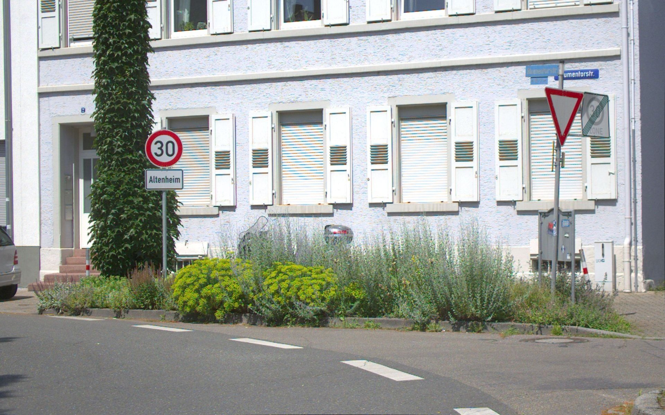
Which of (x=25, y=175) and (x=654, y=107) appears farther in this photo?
(x=25, y=175)

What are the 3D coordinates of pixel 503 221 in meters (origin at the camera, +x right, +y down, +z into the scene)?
(3.24, 0.34, 22.17)

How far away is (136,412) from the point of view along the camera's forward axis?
869cm

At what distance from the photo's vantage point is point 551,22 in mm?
21846

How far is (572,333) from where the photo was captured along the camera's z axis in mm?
14275

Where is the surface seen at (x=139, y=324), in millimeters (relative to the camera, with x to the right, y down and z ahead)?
(-2728, 1733, 16994)

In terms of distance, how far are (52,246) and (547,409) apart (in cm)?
1926

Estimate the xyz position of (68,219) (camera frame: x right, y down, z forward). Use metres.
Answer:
(-5.74, 0.34, 26.00)

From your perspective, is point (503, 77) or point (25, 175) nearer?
point (503, 77)

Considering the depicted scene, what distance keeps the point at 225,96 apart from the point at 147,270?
6173 millimetres

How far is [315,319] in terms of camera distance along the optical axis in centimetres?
1578

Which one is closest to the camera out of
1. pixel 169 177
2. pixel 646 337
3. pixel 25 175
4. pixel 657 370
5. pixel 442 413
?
pixel 442 413

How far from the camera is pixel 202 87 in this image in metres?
24.7

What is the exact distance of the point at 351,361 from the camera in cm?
1152

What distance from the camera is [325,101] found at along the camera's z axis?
23.6 meters

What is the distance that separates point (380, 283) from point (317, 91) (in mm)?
8595

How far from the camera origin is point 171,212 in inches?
758

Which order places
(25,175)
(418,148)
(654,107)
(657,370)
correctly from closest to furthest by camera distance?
(657,370), (654,107), (418,148), (25,175)

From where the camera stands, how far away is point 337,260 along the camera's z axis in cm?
1703

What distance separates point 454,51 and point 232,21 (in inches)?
189

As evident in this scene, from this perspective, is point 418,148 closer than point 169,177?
No

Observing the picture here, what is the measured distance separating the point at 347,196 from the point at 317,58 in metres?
2.82

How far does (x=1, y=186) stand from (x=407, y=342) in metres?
15.8
